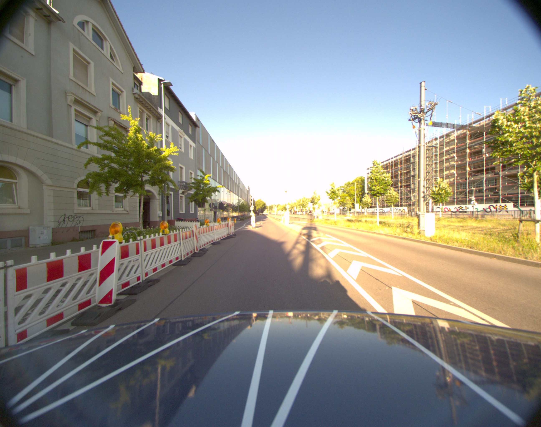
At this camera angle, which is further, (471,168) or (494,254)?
(471,168)

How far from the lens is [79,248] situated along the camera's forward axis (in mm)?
9236

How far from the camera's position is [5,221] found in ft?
25.2

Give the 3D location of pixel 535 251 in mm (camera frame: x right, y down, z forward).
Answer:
(8350, 1146, 6011)

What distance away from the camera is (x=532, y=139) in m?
6.88

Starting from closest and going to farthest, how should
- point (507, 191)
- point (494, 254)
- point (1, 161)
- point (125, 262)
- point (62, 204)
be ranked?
point (125, 262), point (494, 254), point (1, 161), point (62, 204), point (507, 191)

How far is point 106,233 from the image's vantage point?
12.4 m

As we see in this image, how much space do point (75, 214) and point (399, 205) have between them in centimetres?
7636

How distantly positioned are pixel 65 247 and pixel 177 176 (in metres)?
14.8

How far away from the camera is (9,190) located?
8299 millimetres

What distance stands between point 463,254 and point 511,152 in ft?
14.1

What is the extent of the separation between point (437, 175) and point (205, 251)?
63.9m

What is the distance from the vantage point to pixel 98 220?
11.8 meters

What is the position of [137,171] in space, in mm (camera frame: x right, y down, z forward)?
(-6503, -2120, 9214)

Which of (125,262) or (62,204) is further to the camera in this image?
(62,204)

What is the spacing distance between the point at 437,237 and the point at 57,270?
13752 millimetres

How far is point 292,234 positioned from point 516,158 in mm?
11818

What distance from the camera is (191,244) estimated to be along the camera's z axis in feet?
23.7

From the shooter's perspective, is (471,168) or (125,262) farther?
(471,168)

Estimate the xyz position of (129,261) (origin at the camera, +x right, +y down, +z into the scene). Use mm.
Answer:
(-2887, 939, 3851)

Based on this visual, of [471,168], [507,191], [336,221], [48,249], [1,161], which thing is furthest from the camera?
[471,168]

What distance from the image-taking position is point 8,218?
7783 mm

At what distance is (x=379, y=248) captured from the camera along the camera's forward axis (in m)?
8.43
